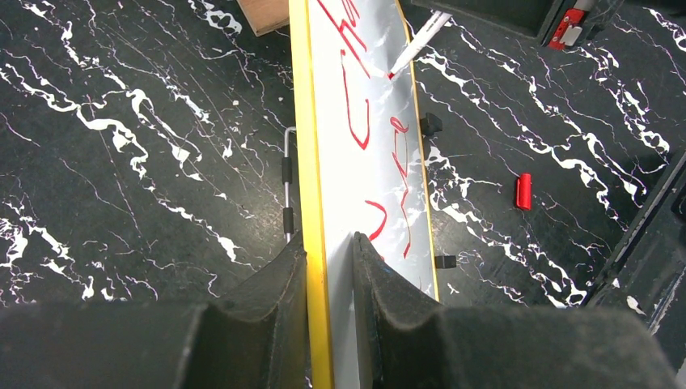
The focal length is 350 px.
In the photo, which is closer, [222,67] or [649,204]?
[222,67]

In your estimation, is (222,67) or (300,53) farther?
(222,67)

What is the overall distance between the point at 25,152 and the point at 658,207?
723mm

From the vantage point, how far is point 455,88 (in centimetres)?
41.8

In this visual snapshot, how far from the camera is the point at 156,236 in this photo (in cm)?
35.0

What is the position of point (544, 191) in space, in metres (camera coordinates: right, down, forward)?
(0.248, -0.008, 0.415)

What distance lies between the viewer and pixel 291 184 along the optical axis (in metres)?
0.38

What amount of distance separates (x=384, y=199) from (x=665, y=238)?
444mm

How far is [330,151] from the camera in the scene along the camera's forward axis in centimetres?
13.4

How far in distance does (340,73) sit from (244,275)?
26.0cm

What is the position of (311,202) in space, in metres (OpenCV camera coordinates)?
(-0.009, 0.001, 0.122)

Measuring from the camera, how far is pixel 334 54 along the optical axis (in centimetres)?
15.2

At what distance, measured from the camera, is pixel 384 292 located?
0.279ft

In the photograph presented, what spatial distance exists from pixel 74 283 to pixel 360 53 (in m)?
0.34

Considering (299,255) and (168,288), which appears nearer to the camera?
(299,255)

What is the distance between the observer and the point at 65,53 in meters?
0.36

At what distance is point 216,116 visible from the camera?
0.38 metres

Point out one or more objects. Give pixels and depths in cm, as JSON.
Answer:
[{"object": "whiteboard", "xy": [332, 178], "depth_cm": 13.2}]
